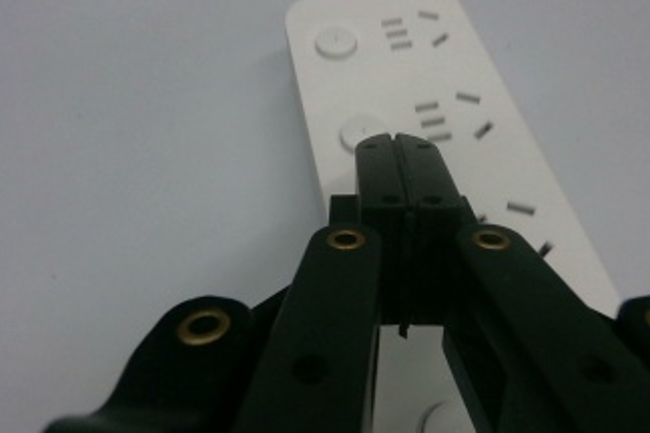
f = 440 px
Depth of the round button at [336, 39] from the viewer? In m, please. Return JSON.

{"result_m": 0.156}

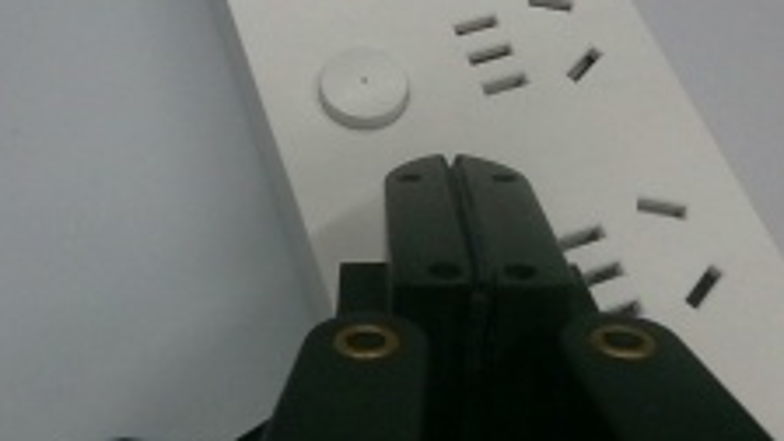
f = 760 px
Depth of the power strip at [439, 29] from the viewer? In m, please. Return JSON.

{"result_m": 0.133}

